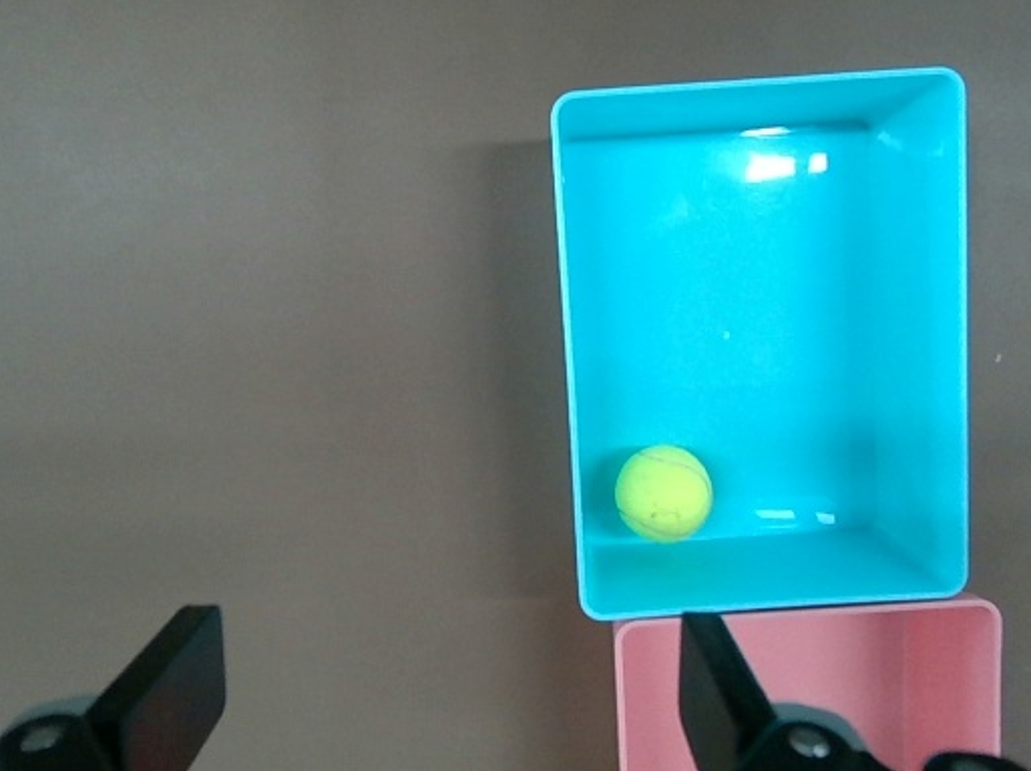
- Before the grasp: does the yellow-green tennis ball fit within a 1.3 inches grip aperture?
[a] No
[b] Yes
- [a] No
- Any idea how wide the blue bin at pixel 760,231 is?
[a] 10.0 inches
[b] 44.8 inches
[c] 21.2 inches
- [a] 10.0 inches
